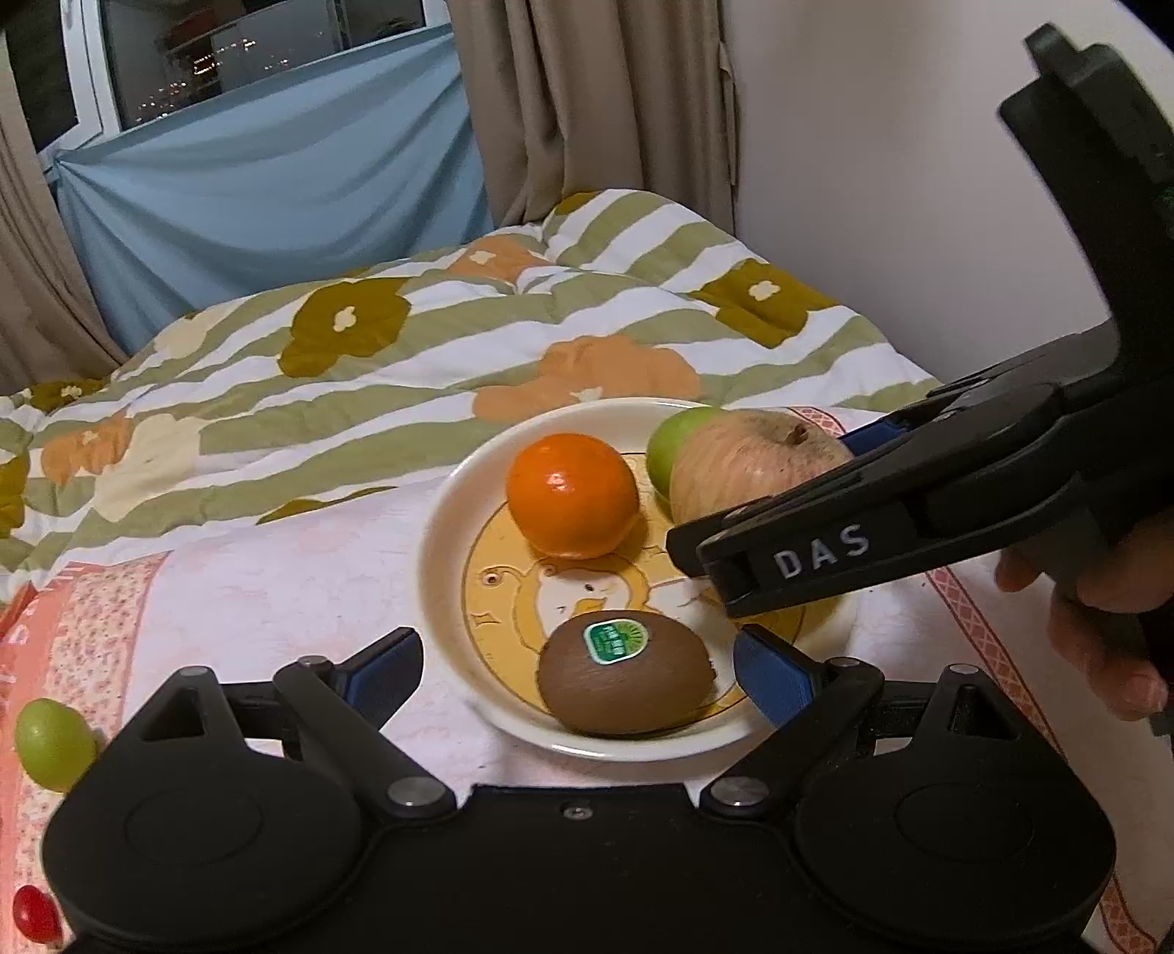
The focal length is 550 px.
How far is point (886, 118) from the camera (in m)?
0.66
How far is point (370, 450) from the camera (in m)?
0.63
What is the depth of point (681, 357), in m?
0.69
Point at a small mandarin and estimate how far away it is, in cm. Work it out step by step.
Pixel: (572, 498)
Endpoints: (506, 496), (638, 496)
Apparent span = 638 - 506 = 132 px
Real span ~ 5.9 cm
Depth = focal length * real span / apparent span = 550 * 5.9 / 132 = 24.6 cm
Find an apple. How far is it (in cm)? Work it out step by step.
Pixel: (654, 461)
Endpoints: (650, 479), (700, 406)
Apparent span = sqrt((700 - 650)**2 + (479 - 406)**2) = 88 px
Real span ~ 4.3 cm
Depth = focal length * real span / apparent span = 550 * 4.3 / 88 = 26.9 cm
